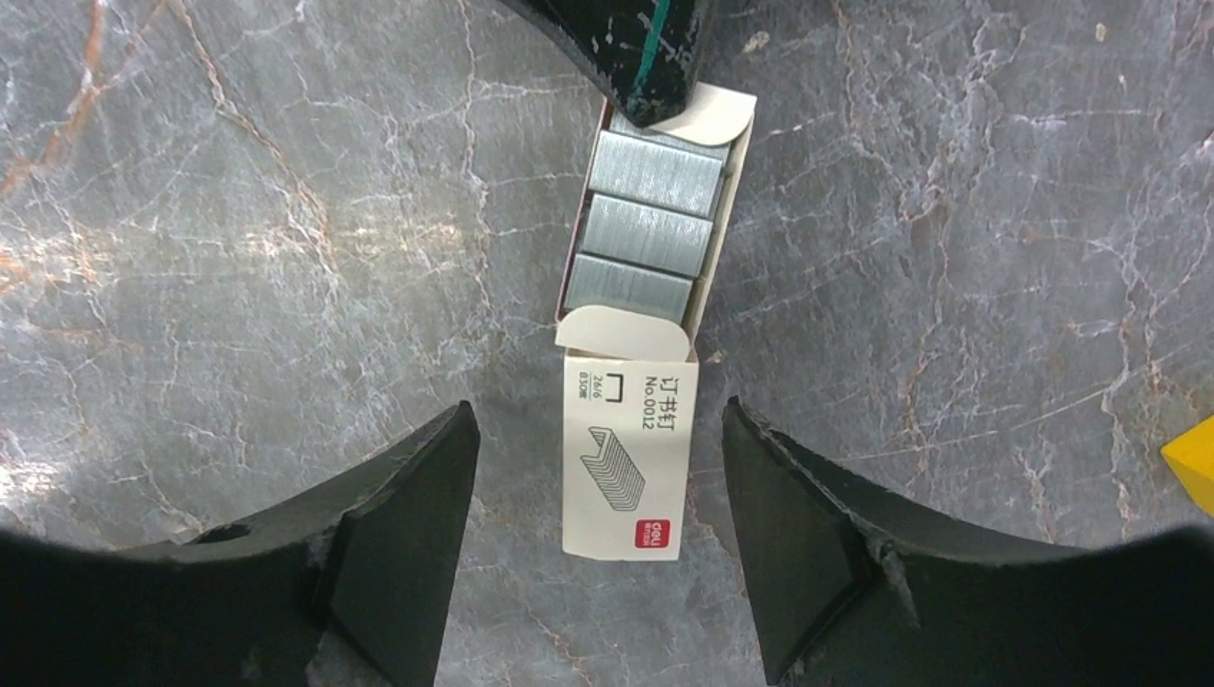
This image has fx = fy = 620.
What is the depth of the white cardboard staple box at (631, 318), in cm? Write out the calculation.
Real size ≈ 3.2 cm
Edges: (558, 306), (698, 330)
Size in pixels = √((698 - 558)² + (330 - 306)²) = 142 px
Depth = focal length × real size / size in pixels = 620 × 3.2 / 142 = 14.0 cm
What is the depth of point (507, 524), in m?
0.17
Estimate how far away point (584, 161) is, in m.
0.14
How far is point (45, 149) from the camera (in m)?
0.14
